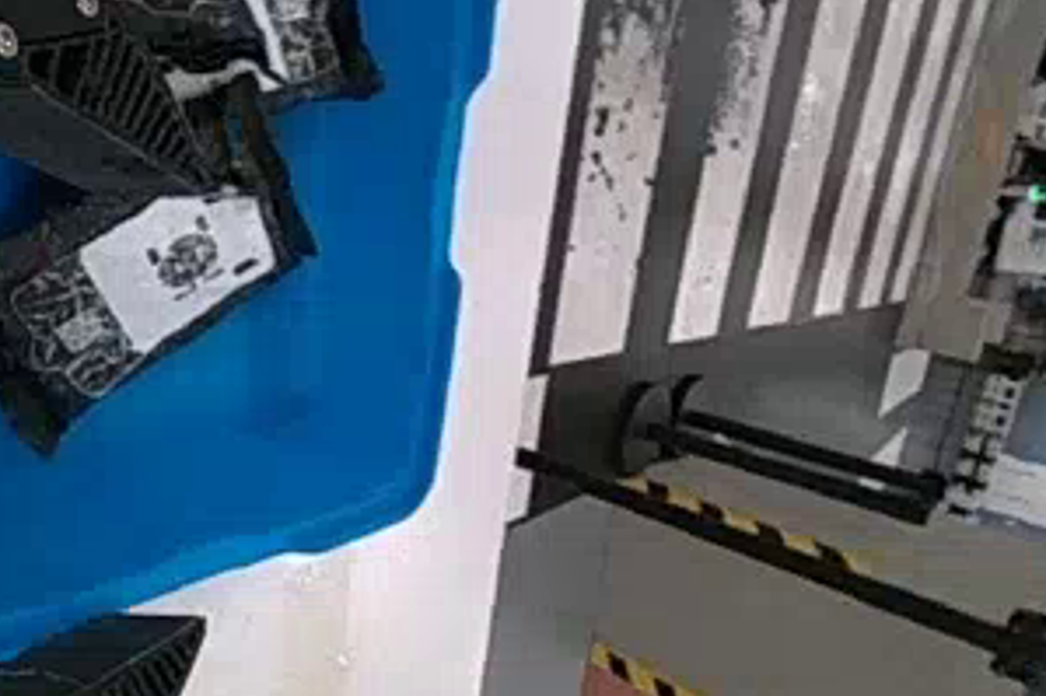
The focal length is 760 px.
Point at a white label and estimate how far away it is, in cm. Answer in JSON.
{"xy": [187, 253], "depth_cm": 27.6}
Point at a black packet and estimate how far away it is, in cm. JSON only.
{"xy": [64, 306], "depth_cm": 24.8}
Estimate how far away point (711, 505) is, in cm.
246.5
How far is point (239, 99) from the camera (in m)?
0.27
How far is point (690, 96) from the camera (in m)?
2.22
